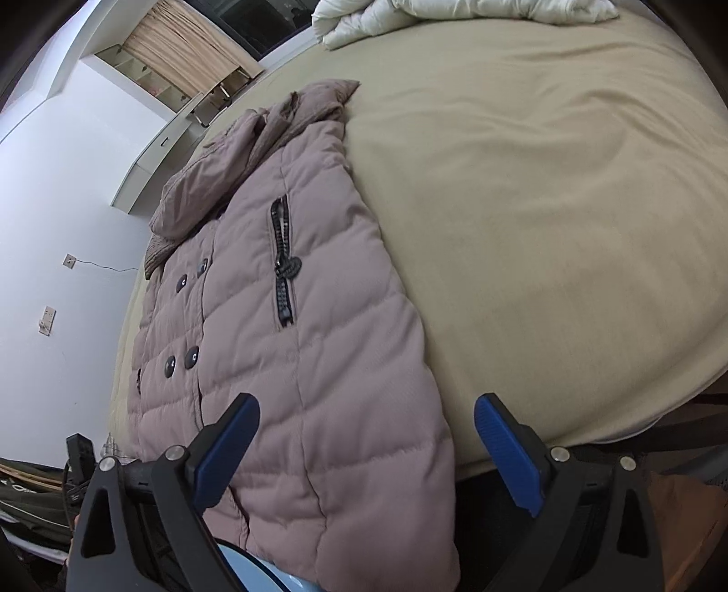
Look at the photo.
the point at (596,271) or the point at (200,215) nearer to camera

The point at (596,271)

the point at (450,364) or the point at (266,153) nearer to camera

The point at (450,364)

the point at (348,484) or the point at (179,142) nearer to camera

The point at (348,484)

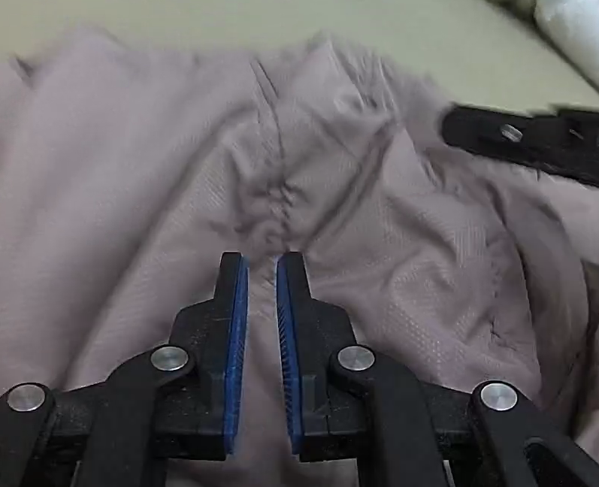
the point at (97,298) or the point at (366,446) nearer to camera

The point at (366,446)

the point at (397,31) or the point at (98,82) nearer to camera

The point at (98,82)

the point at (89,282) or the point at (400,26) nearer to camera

The point at (89,282)

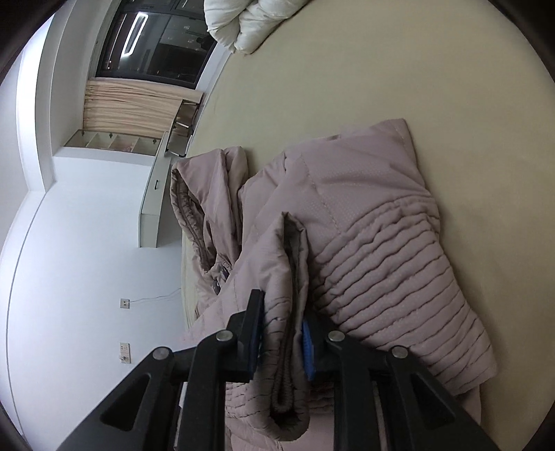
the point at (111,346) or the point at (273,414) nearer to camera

The point at (273,414)

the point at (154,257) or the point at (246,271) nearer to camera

The point at (246,271)

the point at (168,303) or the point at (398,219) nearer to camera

The point at (398,219)

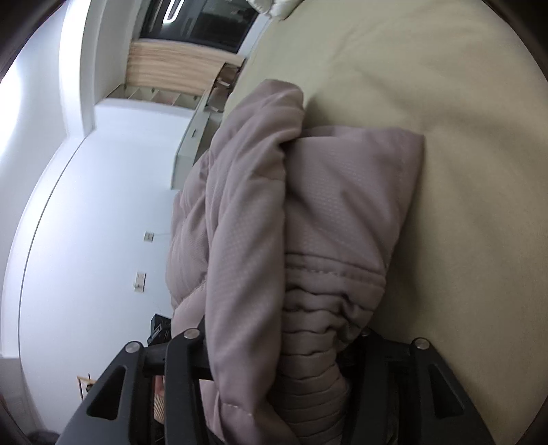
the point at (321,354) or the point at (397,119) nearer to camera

The point at (321,354)

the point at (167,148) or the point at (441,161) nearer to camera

The point at (441,161)

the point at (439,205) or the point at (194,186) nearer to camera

The point at (439,205)

